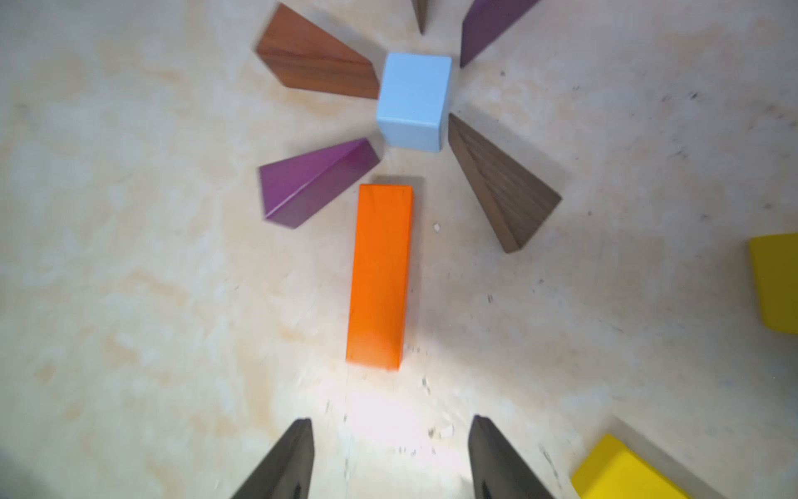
1. Work out how much the end effector should move sideways and vertically to point at the light-blue cube located at <412, 101>. Report lengths in mm. Roughly is fine. Just the number. Use signs: + is right and down.
7, -93
2. Based on the wrist camera, what up or down move of the end effector aligns it with the orange bar located at <380, 276>, in mm? Roughly is fine. Just the number. Positive means down.
-22
3. How far in the gripper's pointing direction does the light-blue cube located at <412, 101> lie beyond the fingertips, in mm? Roughly is fine. Just the number.
78
4. How far is the orange bar located at <380, 276> laterally from where the fingertips are, in mm? Roughly is fine. Just the number. Use signs: + is right.
-8
5. What distance along the pointing axis separates the jaws from the orange bar located at <380, 276>, in mm? Roughly is fine. Just the number.
57
